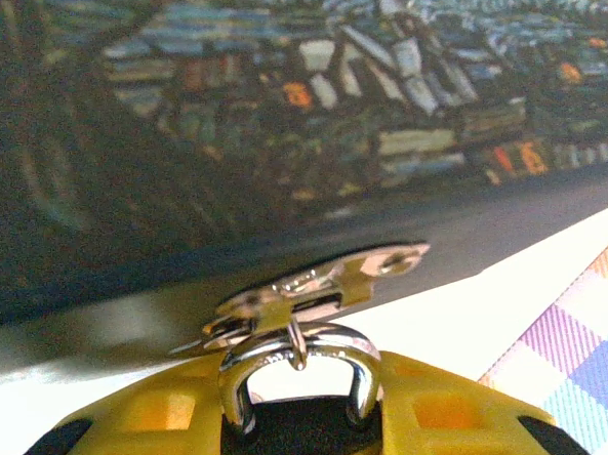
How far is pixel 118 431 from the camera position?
2.37 inches

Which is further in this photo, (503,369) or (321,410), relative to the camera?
(503,369)

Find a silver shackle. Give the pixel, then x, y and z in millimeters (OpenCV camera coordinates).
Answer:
[245,370], at (-9, 23, 65)

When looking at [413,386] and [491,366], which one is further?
[491,366]

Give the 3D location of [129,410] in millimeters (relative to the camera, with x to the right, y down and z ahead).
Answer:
(-29, 30, 66)

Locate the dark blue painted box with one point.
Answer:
(286,96)

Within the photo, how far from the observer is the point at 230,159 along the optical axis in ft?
0.151

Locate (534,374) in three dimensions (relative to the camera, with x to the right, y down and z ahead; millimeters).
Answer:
(395, 252, 690)

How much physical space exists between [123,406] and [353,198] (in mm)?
53

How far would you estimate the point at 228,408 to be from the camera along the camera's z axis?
2.60 inches

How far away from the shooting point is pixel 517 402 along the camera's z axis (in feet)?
0.222

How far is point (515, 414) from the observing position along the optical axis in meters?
0.064

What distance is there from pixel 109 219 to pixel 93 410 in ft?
0.134

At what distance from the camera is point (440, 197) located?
1.97 inches

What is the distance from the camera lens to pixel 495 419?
0.205 feet

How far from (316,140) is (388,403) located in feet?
0.152

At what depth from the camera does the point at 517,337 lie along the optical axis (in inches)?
26.39

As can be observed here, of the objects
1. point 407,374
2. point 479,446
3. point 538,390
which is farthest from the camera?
point 538,390

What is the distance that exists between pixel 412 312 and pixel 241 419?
361mm
